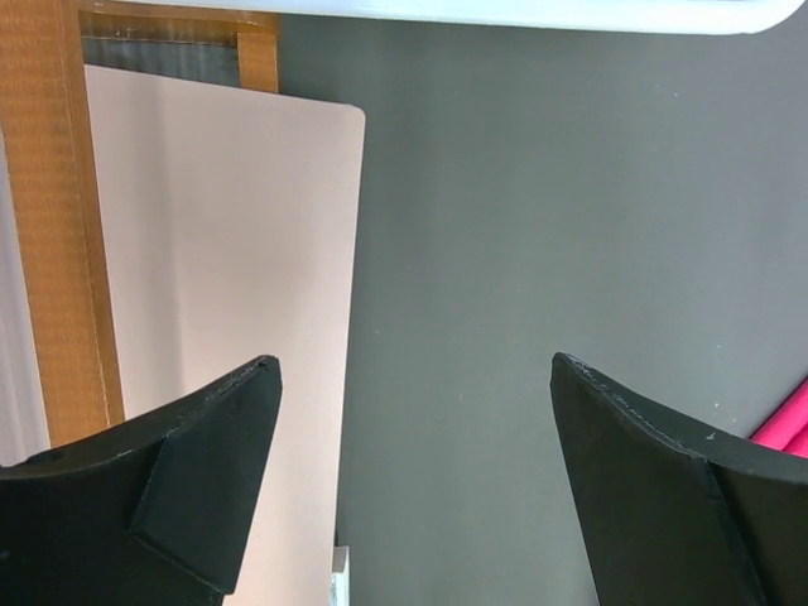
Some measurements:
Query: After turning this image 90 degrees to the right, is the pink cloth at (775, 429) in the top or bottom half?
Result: bottom
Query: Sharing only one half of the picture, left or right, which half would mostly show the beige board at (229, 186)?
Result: left
